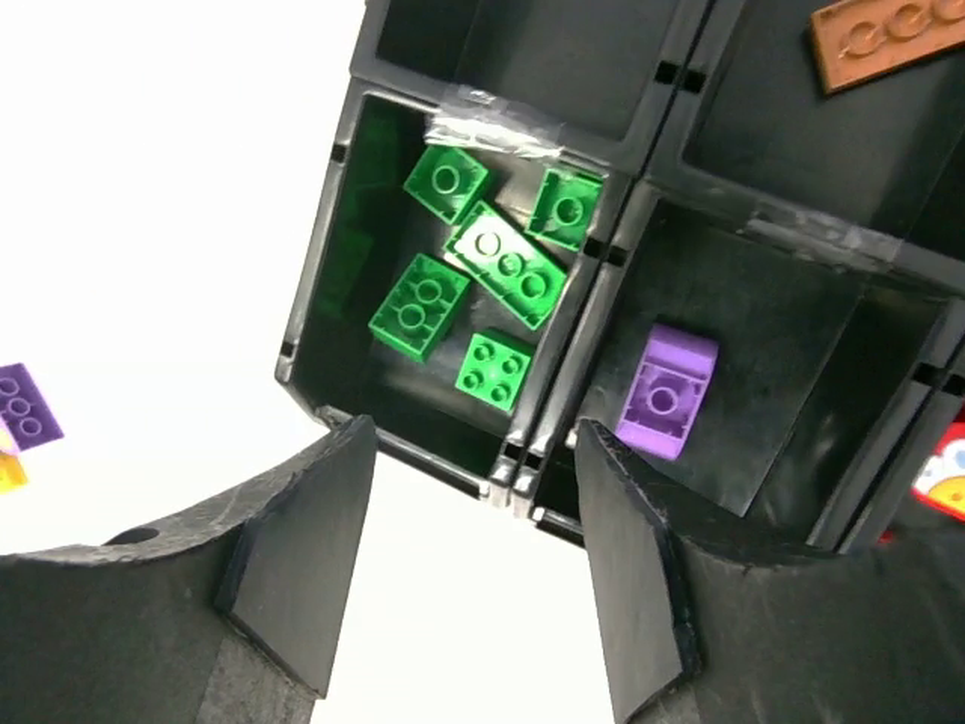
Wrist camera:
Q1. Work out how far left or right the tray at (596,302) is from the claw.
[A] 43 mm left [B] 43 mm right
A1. [B] 43 mm right

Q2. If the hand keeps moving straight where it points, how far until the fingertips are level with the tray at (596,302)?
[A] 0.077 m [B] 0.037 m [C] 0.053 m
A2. [A] 0.077 m

